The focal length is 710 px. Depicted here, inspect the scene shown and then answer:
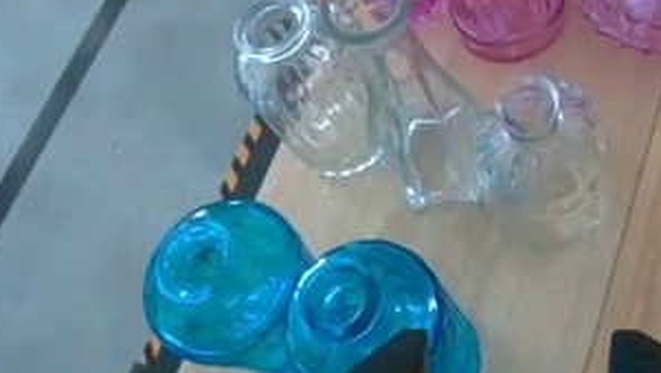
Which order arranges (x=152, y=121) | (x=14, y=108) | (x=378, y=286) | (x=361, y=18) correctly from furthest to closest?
(x=14, y=108) > (x=152, y=121) > (x=361, y=18) > (x=378, y=286)

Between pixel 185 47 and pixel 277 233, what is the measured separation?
5.580 feet

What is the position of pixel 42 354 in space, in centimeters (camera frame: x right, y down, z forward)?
(-61.2, 36.9, 165.3)

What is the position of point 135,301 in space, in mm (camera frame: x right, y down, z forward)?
(-413, 253, 1627)

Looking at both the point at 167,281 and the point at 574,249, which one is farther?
the point at 574,249

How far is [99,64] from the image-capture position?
6.572 ft

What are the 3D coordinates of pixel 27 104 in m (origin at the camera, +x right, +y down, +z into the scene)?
(-0.767, -0.207, 2.031)

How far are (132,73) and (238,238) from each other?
5.726ft

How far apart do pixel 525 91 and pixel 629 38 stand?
0.085 metres

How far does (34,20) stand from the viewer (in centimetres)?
217.5

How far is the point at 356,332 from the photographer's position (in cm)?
24.5

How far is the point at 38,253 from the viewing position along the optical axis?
1786 millimetres

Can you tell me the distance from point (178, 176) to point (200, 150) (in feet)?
0.260

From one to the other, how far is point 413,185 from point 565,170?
3.47 inches

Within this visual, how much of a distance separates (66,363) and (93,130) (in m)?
0.590

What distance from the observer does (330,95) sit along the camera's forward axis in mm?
331

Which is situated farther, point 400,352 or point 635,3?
point 635,3

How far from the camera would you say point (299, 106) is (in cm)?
33.2

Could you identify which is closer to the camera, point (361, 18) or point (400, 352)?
point (400, 352)

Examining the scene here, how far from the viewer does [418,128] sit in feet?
1.107

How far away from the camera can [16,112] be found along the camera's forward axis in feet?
6.650

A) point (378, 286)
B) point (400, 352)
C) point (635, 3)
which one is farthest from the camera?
point (635, 3)

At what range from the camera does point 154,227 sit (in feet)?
5.576
